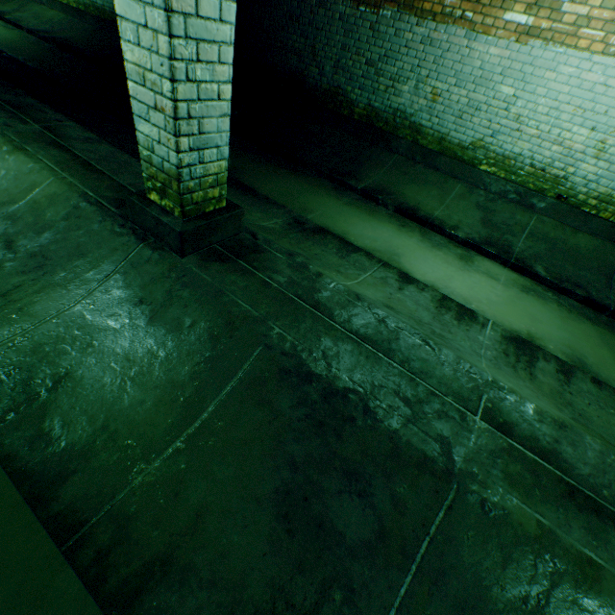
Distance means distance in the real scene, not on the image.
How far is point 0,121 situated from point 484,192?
648 centimetres

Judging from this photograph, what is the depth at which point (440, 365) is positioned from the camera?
2.04 metres

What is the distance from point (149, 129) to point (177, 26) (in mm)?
613

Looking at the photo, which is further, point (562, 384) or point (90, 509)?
point (562, 384)

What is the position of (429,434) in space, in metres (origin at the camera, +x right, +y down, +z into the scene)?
(0.65, 0.68, 1.65)

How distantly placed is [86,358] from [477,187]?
19.2 ft

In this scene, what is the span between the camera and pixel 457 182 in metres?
5.27

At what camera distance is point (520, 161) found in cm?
485

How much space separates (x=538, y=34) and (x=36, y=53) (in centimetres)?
1026

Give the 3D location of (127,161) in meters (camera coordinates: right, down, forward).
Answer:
(-1.87, -1.51, 3.19)

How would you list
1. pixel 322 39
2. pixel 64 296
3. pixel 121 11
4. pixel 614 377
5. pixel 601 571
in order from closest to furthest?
pixel 601 571 < pixel 121 11 < pixel 64 296 < pixel 614 377 < pixel 322 39

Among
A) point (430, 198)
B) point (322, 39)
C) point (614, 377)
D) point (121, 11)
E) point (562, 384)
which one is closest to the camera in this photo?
point (121, 11)

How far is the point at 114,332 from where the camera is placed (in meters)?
2.00

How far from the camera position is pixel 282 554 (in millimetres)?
1397

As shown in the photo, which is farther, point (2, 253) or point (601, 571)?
point (2, 253)

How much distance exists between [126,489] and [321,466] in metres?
0.95

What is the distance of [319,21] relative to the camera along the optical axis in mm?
5547

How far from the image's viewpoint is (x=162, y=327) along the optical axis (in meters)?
2.01

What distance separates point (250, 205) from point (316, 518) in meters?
3.30

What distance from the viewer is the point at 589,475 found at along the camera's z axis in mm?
1677

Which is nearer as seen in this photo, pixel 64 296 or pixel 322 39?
pixel 64 296

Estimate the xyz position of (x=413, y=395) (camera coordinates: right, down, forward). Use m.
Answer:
(0.63, 0.52, 1.81)

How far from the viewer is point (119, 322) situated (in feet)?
6.67
